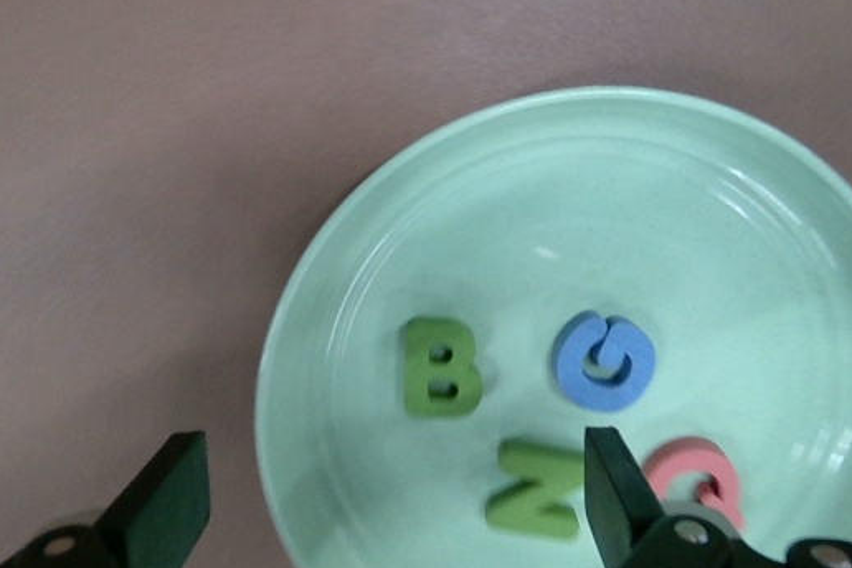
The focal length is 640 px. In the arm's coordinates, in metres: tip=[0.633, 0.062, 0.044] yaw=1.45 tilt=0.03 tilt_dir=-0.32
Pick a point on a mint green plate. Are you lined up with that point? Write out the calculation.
Mint green plate: pixel (667, 212)
Going straight down, the gripper lands at: (403, 381)
Offset right in the picture ~ 0.083 m
Offset up in the picture ~ 0.052 m
Picture right, in the arm's axes = (cos(yaw), sin(yaw)) = (cos(1.45), sin(1.45)) = (0.121, 0.993)
Picture up, in the arm's axes = (-sin(yaw), cos(yaw)) = (-0.993, 0.121)
Move = offset right * picture right + offset up * picture up = 0.083 * (0.121, 0.993) + 0.052 * (-0.993, 0.121) = (-0.042, 0.089) m
New position = tip + move = (0.633, 0.062) + (-0.042, 0.089) = (0.591, 0.151) m
Length of the move = sqrt((-0.042)**2 + 0.089**2) = 0.098 m
Lined up (within 0.02 m)? 0.098 >= 0.02, so no
